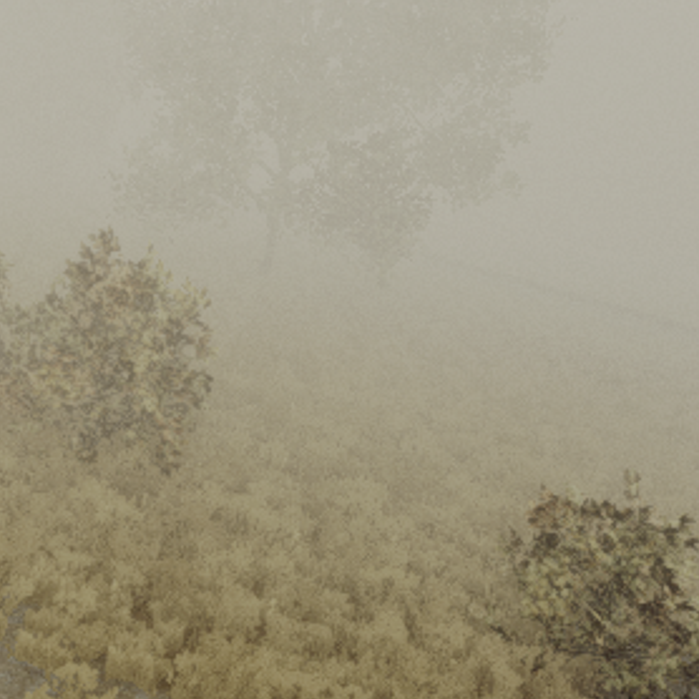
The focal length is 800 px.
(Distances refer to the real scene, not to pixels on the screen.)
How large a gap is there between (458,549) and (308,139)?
16642 millimetres

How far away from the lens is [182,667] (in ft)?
22.1

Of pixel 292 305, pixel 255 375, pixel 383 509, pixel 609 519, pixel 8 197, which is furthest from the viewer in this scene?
pixel 8 197

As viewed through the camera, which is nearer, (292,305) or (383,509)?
(383,509)

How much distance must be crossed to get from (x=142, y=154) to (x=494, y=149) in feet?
36.3

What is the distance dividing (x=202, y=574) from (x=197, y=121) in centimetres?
1859

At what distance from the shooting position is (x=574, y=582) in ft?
28.1

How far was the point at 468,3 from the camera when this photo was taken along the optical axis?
85.5 ft

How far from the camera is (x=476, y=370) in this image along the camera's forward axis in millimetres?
22230

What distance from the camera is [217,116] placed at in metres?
24.8

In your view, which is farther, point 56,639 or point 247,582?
point 247,582

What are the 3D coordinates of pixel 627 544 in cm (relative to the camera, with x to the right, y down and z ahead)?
(272, 203, 872)

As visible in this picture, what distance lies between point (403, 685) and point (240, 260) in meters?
24.4

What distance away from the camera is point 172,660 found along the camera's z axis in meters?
7.40

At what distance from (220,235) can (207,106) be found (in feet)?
35.2

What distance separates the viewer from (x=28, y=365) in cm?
1029

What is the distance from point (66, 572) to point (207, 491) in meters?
2.39

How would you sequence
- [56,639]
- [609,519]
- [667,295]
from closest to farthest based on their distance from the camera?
[56,639] < [609,519] < [667,295]

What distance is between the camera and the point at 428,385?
19.4 m

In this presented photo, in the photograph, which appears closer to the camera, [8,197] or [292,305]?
[292,305]
